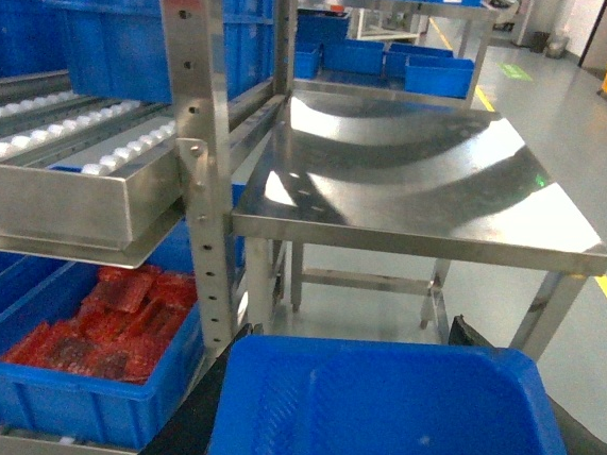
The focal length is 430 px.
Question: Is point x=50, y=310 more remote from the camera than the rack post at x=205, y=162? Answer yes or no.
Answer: Yes.

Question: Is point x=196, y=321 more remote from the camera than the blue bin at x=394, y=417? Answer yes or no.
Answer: Yes.

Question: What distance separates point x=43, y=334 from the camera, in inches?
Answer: Around 33.6 in.

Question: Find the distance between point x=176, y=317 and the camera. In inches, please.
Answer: Around 38.8 in.

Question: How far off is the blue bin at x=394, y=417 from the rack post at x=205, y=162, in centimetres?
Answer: Around 50.0 cm.

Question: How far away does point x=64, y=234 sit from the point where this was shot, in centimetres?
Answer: Around 43.7 cm.

